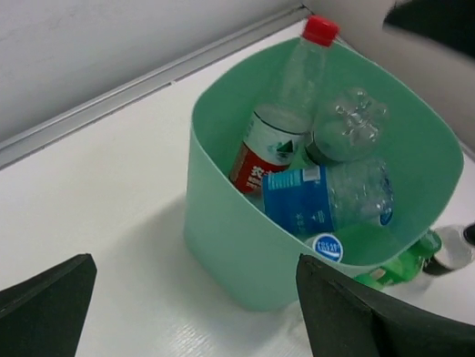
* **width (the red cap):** 28 mm.
